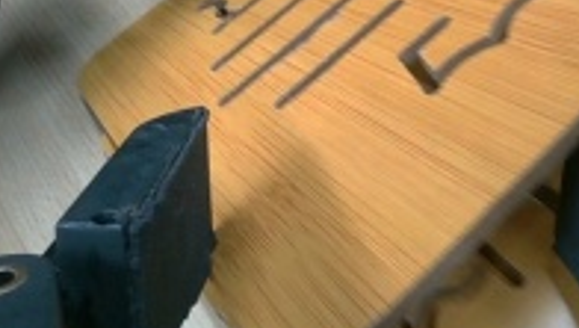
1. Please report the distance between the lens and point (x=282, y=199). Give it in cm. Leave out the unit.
10.6
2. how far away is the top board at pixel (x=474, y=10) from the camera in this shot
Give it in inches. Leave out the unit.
4.4
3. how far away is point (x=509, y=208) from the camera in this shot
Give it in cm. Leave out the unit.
8.6
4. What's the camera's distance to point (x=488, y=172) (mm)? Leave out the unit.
88
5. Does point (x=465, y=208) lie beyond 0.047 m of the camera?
Yes
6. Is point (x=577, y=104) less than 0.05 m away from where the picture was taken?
No
